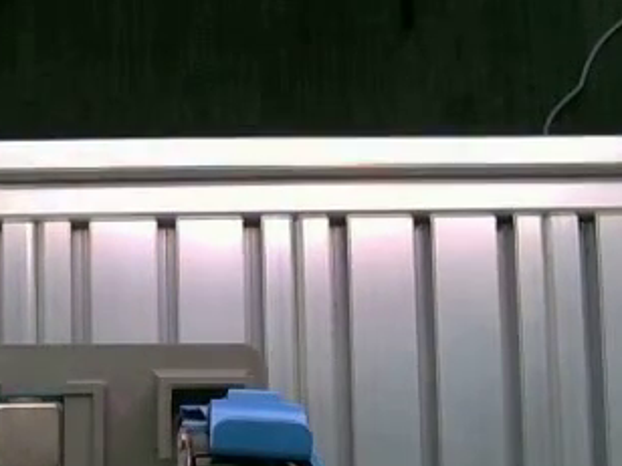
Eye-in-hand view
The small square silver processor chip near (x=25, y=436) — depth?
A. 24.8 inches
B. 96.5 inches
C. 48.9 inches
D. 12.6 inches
D
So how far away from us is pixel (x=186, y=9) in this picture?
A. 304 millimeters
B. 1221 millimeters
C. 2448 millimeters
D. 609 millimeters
B
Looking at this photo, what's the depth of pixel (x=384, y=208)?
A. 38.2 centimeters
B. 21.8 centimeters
A
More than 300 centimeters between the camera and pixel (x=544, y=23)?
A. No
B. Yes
A
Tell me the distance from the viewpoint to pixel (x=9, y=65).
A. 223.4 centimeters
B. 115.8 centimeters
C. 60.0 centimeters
B
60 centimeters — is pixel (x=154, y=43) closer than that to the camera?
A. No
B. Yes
A
